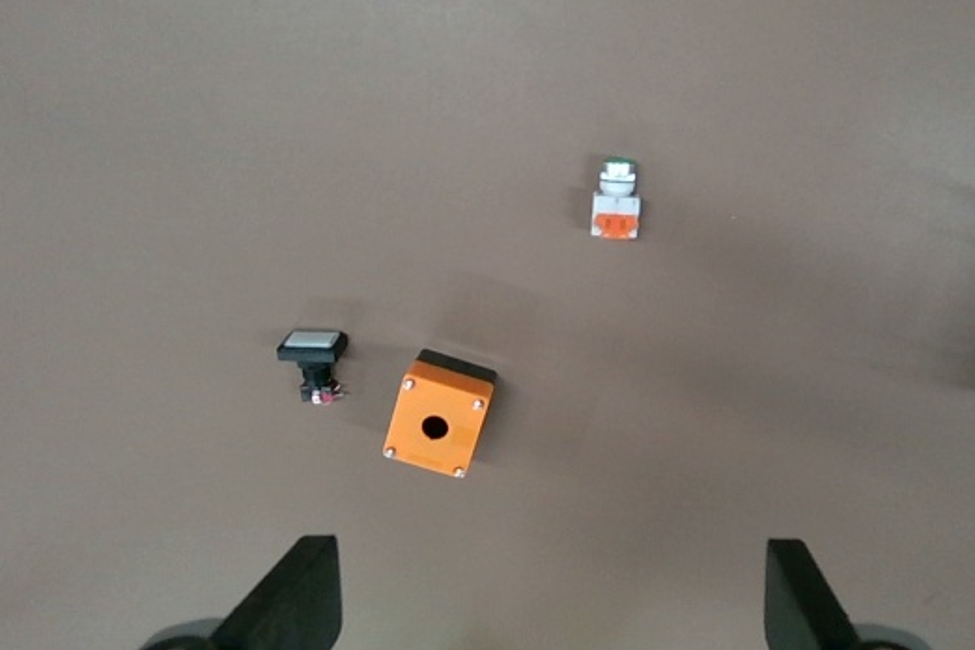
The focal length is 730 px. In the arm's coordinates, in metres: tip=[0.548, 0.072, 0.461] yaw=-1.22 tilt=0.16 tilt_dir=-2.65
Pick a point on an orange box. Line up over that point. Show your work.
Orange box: pixel (445, 400)
Going straight down, the gripper lands at: (572, 247)
Error right in the image ≈ -0.106 m
Error up in the image ≈ -0.113 m
Image right, in the arm's axes = (cos(yaw), sin(yaw)) = (cos(-1.22), sin(-1.22)) = (0.344, -0.939)
Image up, in the arm's axes = (-sin(yaw), cos(yaw)) = (0.939, 0.344)
Move = error right × image right + error up × image up = -0.106 × (0.344, -0.939) + (-0.113) × (0.939, 0.344) = (-0.143, 0.061) m
Target = tip + move = (0.548, 0.072) + (-0.143, 0.061) = (0.405, 0.133) m
Distance to move = √((-0.143)² + 0.061²) = 0.155 m
Lined up already (within 0.02 m)? 0.155 ≥ 0.02, so no
